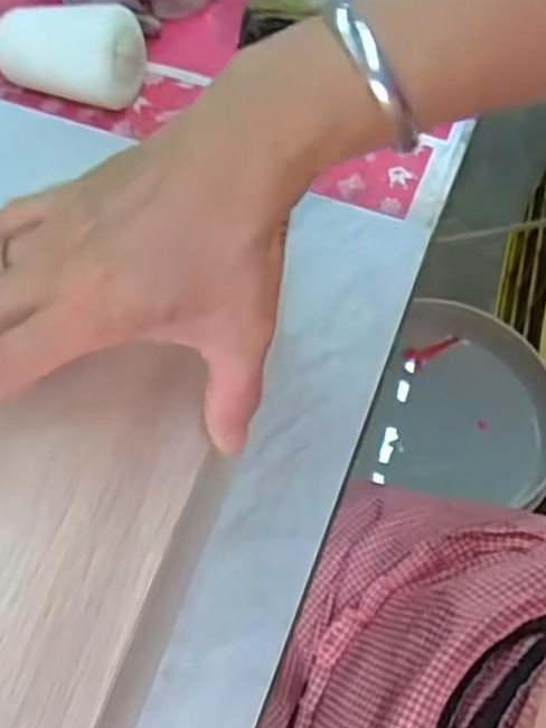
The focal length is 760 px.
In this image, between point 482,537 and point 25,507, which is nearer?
point 25,507

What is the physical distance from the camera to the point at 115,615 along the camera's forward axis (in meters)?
0.28

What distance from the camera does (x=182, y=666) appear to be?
357mm

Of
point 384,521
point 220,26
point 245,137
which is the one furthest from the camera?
point 220,26

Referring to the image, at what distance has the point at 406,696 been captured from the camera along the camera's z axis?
1.265 ft

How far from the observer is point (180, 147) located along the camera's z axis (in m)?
0.26

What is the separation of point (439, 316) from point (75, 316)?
2.087ft

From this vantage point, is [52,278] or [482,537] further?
[482,537]

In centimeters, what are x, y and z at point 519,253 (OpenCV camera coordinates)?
(39.3, -17.5, 123.2)

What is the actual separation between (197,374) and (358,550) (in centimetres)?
22.6

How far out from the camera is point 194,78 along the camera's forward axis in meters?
0.57

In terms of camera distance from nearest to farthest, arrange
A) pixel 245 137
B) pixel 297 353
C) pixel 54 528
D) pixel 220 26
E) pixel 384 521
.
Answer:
pixel 245 137 < pixel 54 528 < pixel 297 353 < pixel 384 521 < pixel 220 26

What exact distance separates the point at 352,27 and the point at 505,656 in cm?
28.2

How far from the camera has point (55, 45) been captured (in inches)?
20.06

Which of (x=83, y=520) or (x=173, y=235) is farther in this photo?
(x=83, y=520)

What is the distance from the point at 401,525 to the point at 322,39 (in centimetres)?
32.7

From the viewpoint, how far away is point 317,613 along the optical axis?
1.607 ft

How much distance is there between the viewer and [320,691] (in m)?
0.45

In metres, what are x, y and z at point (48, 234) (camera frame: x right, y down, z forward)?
(-0.086, -0.049, 0.293)

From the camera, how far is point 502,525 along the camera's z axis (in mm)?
489

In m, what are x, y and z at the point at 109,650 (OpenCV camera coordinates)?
(-0.060, 0.105, 0.274)

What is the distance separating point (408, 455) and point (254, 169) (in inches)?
38.35

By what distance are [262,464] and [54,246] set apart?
0.17 meters
